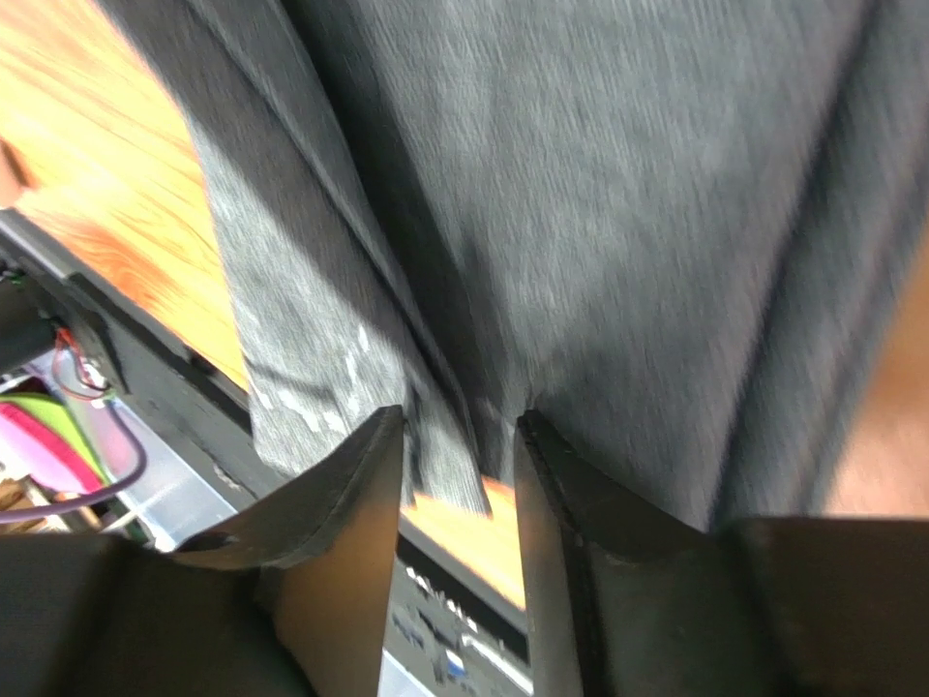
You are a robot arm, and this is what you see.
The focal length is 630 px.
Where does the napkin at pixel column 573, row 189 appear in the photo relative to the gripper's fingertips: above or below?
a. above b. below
a. above
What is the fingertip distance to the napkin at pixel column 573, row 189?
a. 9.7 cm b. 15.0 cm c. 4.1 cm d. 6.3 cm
d. 6.3 cm
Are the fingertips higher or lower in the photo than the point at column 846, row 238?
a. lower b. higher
a. lower
